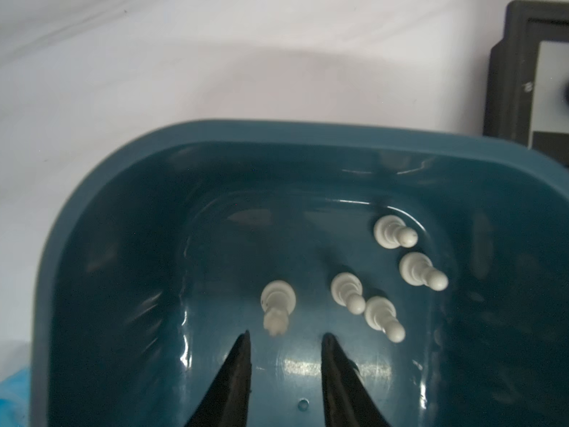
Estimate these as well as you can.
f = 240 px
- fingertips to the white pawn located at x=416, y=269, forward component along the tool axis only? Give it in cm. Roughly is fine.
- approximately 3 cm
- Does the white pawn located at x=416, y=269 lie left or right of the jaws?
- right
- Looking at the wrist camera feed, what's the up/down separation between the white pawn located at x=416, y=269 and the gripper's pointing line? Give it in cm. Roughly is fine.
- up 1 cm
